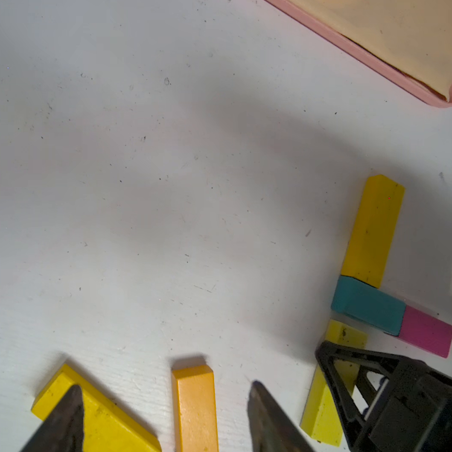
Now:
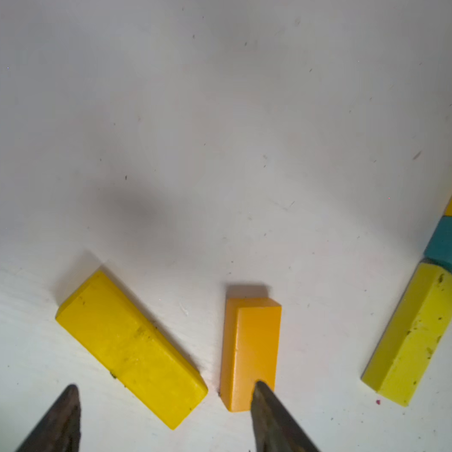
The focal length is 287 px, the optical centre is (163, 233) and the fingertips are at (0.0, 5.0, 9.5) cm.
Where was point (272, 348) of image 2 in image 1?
[211, 408]
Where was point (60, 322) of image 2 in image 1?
[35, 413]
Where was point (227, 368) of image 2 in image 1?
[178, 430]
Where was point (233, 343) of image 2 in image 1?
[178, 408]
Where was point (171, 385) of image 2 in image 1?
out of view
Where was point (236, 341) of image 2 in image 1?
[180, 406]
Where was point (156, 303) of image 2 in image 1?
[114, 383]
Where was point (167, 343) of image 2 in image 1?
[124, 416]
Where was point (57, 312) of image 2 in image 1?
[33, 403]
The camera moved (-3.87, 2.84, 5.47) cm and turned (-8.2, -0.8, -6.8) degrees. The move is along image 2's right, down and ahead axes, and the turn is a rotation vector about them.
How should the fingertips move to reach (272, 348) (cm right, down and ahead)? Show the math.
Same point in image 1: (211, 408)
Lens distortion: small
Without the rotation = (211, 408) rotated by (8.2, 0.8, 6.8) degrees = (194, 360)
Parallax in x = 194 - 272 = -78 px
Pixels from centre = 194 - 163 = 31 px
Depth = (focal length * move right - pixels from centre * move ahead) / parallax = (287 * (-3.87) - 31 * 5.47) / (-78) = (-1110.69 - 169.57) / (-78) = -1280.26 / (-78) = 16.4 cm
Right of the camera ≈ 6.3 cm
Down from the camera ≈ 6.1 cm
From the fingertips = (right, down, depth) - fingertips = (6.3, 6.1, 16.4) - (0.0, 5.0, 9.5) = (6.3, 1.1, 6.9) cm
Between the fingers? no
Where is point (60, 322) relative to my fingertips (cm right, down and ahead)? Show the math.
Same point in image 1: (35, 413)
Lens distortion: small
Without the rotation = (35, 413) rotated by (8.2, 0.8, 6.8) degrees = (32, 345)
Parallax in x = 32 - 60 = -28 px
Pixels from centre = 32 - 163 = -131 px
Depth = (focal length * move right - pixels from centre * move ahead) / parallax = (287 * (-3.87) - (-131) * 5.47) / (-28) = (-1110.69 - (-716.57)) / (-28) = -394.12 / (-28) = 14.1 cm
Right of the camera ≈ -5.0 cm
Down from the camera ≈ 4.1 cm
From the fingertips = (right, down, depth) - fingertips = (-5.0, 4.1, 14.1) - (0.0, 5.0, 9.5) = (-5.0, -0.9, 4.6) cm
Between the fingers? no
